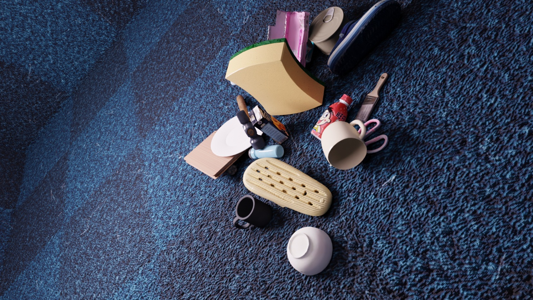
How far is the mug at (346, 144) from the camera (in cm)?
93.6
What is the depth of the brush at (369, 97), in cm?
100.5
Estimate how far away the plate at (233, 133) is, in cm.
128.1
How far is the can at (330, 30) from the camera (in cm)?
118.2
